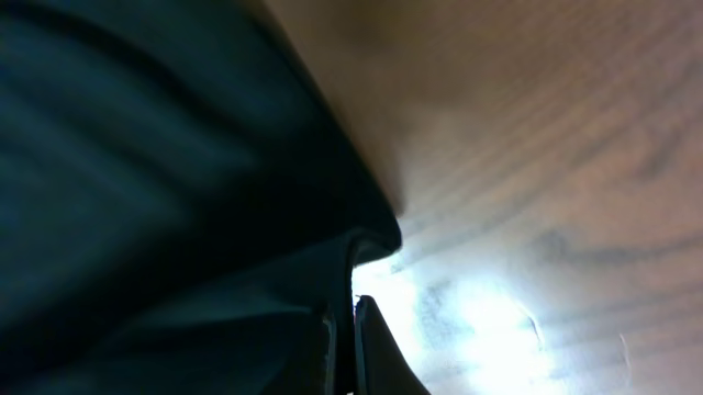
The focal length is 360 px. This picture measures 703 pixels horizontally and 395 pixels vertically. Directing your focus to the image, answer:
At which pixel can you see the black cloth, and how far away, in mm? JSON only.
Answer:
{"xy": [165, 219], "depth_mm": 206}

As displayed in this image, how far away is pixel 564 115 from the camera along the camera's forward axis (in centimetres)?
15.9

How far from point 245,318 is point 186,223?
2.68 inches

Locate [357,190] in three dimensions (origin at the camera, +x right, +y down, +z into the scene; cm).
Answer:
(0.5, -0.3, 18.2)

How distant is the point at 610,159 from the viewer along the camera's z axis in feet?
0.525

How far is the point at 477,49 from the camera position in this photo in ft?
0.515

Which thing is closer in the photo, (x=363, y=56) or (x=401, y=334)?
(x=363, y=56)

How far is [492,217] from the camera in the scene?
6.88 inches

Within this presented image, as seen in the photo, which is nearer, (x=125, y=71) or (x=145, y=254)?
(x=125, y=71)

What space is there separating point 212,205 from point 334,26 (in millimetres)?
114

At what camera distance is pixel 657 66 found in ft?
0.487

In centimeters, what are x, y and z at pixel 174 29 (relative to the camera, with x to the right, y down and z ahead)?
(-8.6, -8.3, 17.5)

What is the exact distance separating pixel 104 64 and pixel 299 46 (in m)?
0.107

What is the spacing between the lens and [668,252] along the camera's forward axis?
16.6 cm

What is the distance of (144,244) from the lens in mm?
212

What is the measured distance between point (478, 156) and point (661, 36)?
8.5 centimetres

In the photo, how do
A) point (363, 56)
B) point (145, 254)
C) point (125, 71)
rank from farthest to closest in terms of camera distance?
point (145, 254)
point (125, 71)
point (363, 56)

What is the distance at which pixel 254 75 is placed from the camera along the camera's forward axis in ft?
0.574
